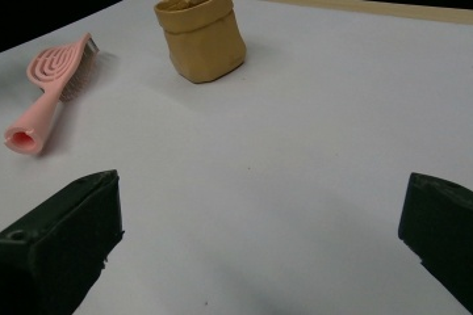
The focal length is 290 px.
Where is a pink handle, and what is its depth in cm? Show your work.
Position in the image: (26, 134)
Edge pixels: (26, 110), (48, 132)
Apparent span = √((48 - 26)² + (132 - 110)²) = 31 px
Real span ≈ 3.1 cm
Depth = focal length × real span / apparent span = 290 × 3.1 / 31 = 29.0 cm
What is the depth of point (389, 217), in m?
0.17
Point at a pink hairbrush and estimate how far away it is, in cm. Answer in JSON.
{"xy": [58, 70], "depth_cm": 33.3}
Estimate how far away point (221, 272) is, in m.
0.16
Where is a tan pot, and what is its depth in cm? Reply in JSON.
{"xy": [199, 24], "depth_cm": 26.7}
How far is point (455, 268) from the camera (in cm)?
6.7
